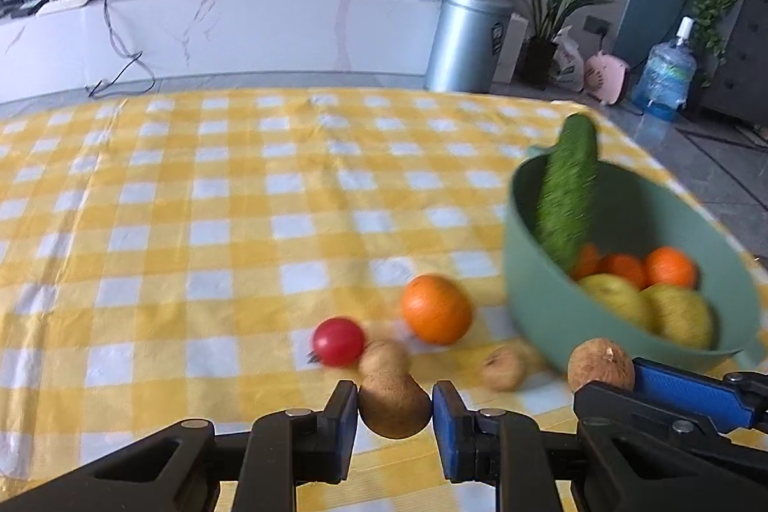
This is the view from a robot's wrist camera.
Input: Would the red tomato at (338, 342) need a longer hook than the small brown round fruit at (394, 412) to pull it in to the camera?
Output: Yes.
Input: If a cord tied at the lens exactly reached the red tomato at (338, 342), would it be too short for the small brown round fruit at (394, 412)?
Output: No.
